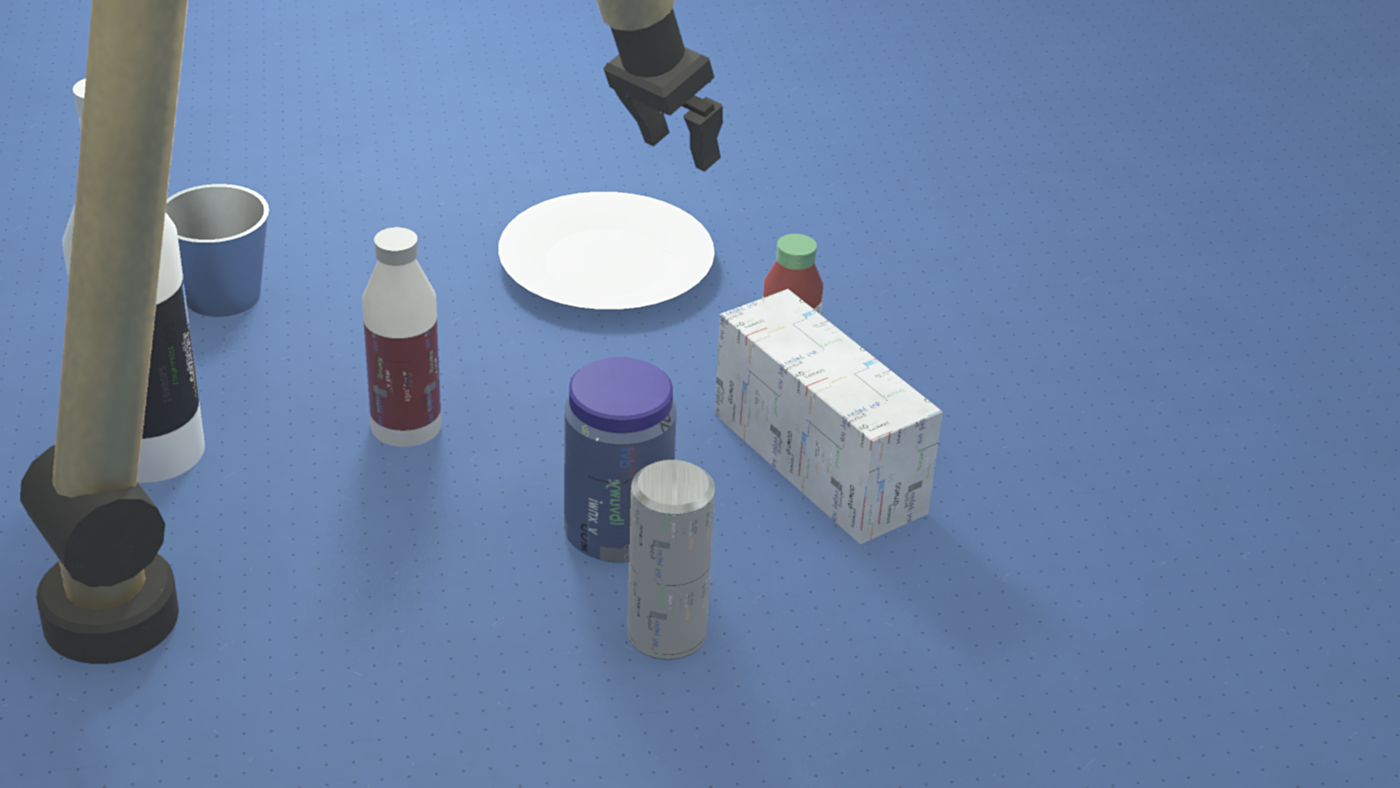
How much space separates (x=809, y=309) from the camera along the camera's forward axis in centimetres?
152.2

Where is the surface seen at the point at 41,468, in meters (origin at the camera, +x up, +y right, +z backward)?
(-0.047, -0.418, -1.292)

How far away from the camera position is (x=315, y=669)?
1.33 metres

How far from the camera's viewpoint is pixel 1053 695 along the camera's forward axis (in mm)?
1341

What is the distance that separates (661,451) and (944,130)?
686 millimetres

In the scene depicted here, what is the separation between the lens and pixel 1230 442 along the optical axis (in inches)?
61.76

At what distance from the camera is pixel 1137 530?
1480 millimetres

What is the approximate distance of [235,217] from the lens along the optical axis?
1666 millimetres

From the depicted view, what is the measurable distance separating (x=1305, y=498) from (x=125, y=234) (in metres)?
0.87

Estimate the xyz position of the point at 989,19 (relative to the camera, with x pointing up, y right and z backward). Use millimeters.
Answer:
(393, 304, -2137)

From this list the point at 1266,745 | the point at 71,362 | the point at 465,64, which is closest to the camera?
the point at 71,362

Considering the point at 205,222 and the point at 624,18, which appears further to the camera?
the point at 205,222

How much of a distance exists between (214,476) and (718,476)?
0.37 meters

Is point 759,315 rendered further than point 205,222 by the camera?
No

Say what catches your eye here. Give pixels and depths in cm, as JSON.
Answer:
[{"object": "jar", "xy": [612, 448], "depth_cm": 136.0}, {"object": "box", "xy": [826, 415], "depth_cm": 143.6}]

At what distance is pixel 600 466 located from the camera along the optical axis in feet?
4.50

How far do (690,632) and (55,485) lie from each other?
414 mm

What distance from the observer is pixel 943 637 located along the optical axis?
4.531ft
